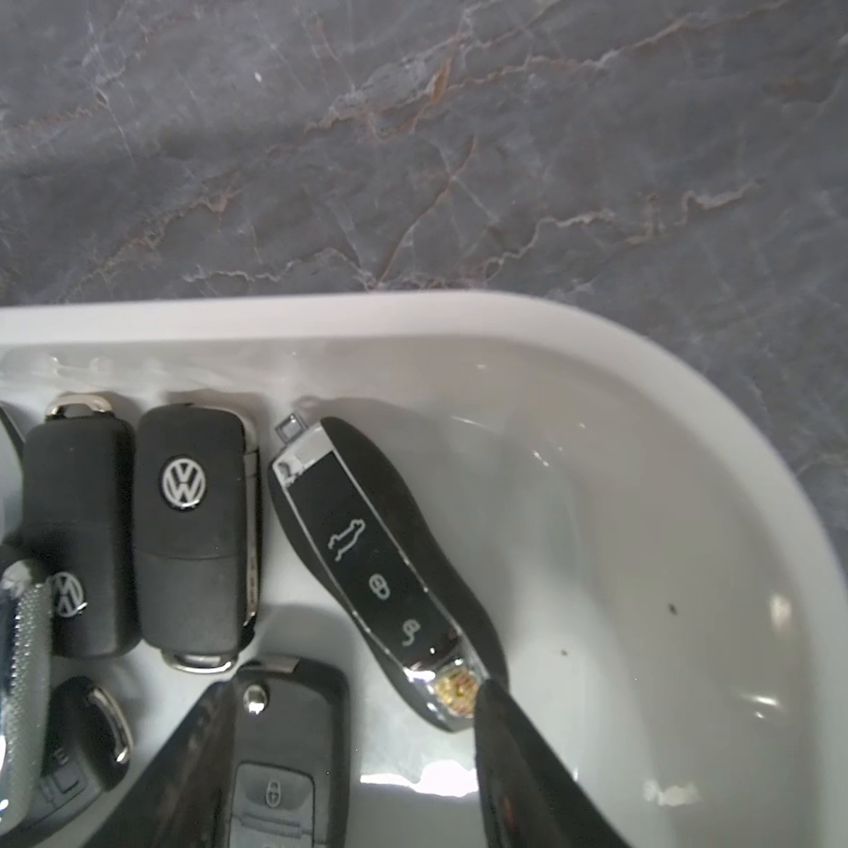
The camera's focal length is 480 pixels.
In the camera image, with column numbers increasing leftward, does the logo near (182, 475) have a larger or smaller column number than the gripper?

larger

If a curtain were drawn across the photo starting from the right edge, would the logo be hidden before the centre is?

no

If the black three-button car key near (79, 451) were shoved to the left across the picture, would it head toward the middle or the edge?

the edge

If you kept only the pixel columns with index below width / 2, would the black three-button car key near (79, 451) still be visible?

yes

